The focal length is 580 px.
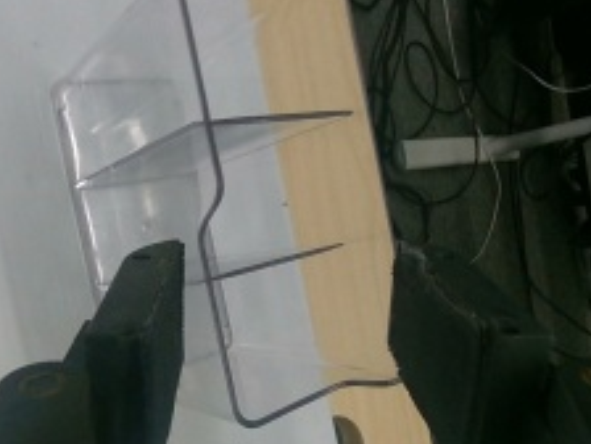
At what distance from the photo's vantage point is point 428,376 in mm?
90

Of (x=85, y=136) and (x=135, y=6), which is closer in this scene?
(x=135, y=6)

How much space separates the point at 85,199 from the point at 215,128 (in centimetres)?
9.6

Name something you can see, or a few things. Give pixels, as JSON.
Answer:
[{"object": "clear divided holder", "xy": [207, 215]}]

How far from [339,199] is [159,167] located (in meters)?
0.06

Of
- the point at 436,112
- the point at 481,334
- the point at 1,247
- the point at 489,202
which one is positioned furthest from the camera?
the point at 489,202

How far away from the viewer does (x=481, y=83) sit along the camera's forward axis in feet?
5.52

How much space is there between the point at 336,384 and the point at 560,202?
191.9cm

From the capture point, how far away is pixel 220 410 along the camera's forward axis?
0.17 meters

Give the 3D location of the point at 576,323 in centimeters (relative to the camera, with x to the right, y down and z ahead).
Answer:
(88.7, 32.6, 190.6)

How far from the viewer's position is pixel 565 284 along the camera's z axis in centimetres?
188.5

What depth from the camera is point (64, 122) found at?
8.83 inches

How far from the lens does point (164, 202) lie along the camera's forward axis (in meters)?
0.17

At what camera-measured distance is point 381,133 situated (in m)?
1.40

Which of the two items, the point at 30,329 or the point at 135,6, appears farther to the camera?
the point at 30,329

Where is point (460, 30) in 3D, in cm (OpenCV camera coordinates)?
(44.3, -52.0, 164.4)

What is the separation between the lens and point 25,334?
0.673 feet

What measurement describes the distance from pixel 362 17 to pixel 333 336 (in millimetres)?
1313
